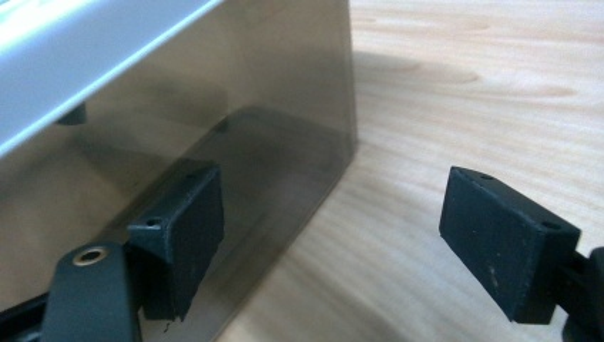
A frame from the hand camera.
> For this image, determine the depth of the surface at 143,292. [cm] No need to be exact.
7 cm.
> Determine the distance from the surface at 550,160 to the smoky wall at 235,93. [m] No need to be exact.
0.16 m.
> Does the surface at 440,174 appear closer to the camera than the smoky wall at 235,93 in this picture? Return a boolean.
False
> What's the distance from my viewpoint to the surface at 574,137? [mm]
156 mm.
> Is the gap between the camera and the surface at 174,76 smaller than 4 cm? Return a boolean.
False
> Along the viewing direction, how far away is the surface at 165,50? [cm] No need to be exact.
7 cm.
